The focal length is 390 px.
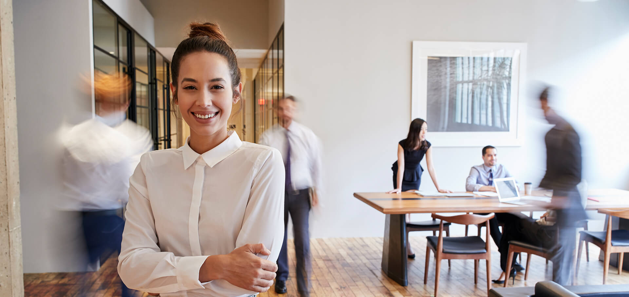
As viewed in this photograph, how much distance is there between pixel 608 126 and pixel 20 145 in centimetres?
732

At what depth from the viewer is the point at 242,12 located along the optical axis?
23.5ft

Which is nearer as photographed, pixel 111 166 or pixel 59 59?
pixel 111 166

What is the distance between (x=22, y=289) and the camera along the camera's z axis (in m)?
2.63

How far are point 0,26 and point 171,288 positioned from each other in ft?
7.77

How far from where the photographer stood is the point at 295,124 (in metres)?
3.45

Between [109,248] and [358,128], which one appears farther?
[358,128]

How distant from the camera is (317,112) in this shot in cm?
527

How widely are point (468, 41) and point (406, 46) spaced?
34.6 inches

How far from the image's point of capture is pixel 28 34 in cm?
380

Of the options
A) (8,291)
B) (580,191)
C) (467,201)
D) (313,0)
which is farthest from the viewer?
(313,0)

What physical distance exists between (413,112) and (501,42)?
1612 millimetres

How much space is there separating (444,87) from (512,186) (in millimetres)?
1886

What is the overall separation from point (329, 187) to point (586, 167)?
3.05 m

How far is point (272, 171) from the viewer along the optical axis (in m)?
1.05

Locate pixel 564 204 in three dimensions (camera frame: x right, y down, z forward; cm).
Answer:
(189, 43, 298)

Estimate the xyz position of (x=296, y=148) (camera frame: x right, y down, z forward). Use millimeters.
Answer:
(-152, -3, 3410)

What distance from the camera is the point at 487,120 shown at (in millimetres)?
5500

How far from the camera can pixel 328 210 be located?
5.36 meters

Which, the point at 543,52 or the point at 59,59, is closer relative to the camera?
the point at 59,59

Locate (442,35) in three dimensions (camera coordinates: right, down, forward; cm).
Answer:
(177, -155, 542)

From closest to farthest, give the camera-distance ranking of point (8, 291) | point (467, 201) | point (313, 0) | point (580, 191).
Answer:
point (8, 291) < point (580, 191) < point (467, 201) < point (313, 0)

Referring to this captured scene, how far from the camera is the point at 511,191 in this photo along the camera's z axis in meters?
3.93
